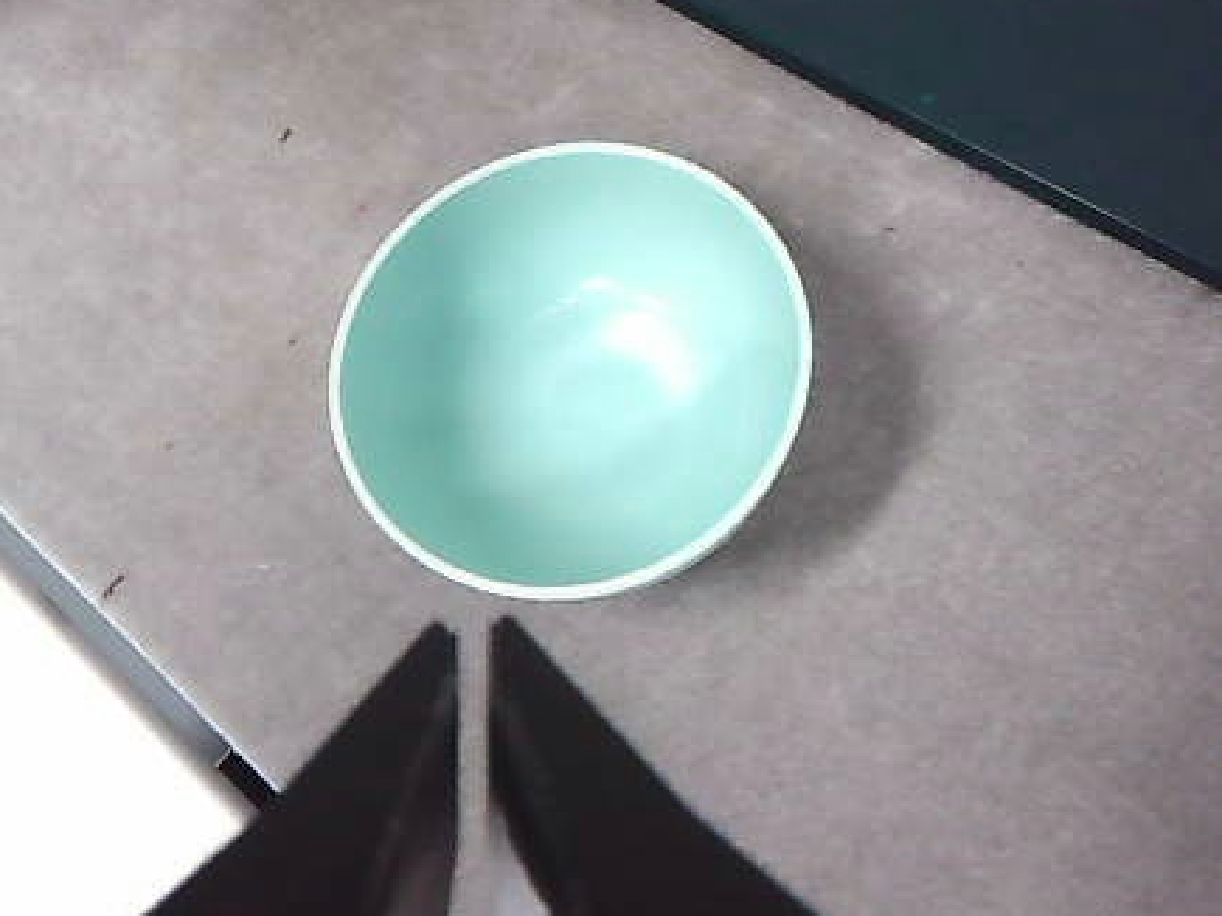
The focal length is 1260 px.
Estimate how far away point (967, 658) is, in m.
0.309
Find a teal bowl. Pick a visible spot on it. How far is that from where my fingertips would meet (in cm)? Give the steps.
Where the fingertips would meet: pixel (476, 662), depth ≈ 12.3 cm
Teal bowl: pixel (571, 372), depth ≈ 36.3 cm
Forward = object depth - fingertip depth = 36.3 - 12.3 = 24.0 cm
Right of the fingertips ≈ 2.9 cm
Down from the fingertips ≈ -2.6 cm
Distance = sqrt(forward^2 + right^2 + down^2) = sqrt(24.0^2 + 2.9^2 + (-2.6)^2) = 24.3 cm
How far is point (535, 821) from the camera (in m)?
0.089
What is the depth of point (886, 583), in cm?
32.2
